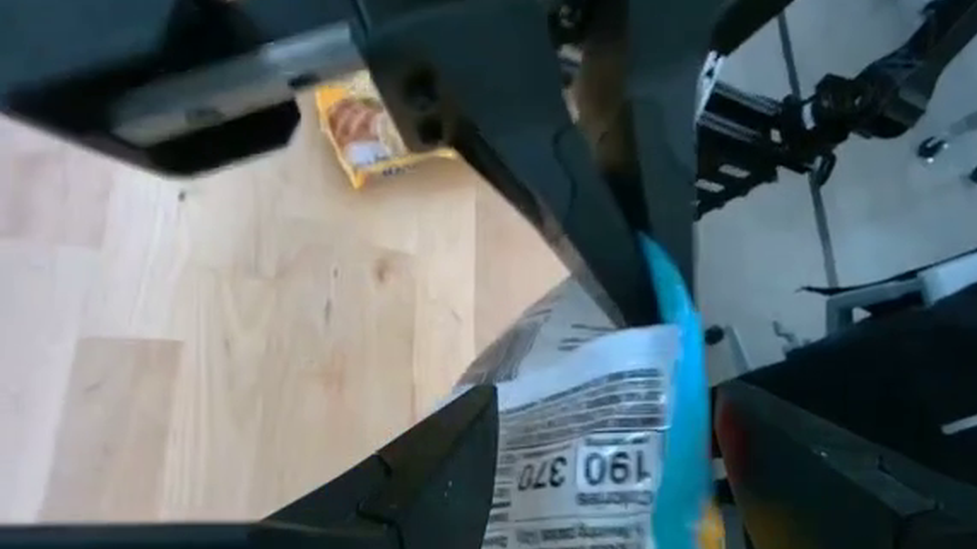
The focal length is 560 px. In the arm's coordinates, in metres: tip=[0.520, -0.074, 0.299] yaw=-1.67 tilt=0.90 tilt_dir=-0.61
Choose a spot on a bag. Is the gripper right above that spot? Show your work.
Bag: pixel (598, 486)
Spot straight below the gripper: (603, 400)
Gap right in the picture: about -0.004 m
Gap up in the picture: about -0.017 m
Picture right, in the arm's axes = (cos(yaw), sin(yaw)) = (cos(-1.67), sin(-1.67)) = (-0.099, -0.995)
Picture up, in the arm's axes = (-sin(yaw), cos(yaw)) = (0.995, -0.099)
Move = gap right * picture right + gap up * picture up = -0.004 * (-0.099, -0.995) + (-0.017) * (0.995, -0.099) = (-0.017, 0.006) m
Goal = tip + move = (0.520, -0.074) + (-0.017, 0.006) = (0.503, -0.068) m
Distance to move = sqrt((-0.017)^2 + 0.006^2) = 0.018 m
Lined up (within 0.02 m)? 0.018 < 0.02, so yes
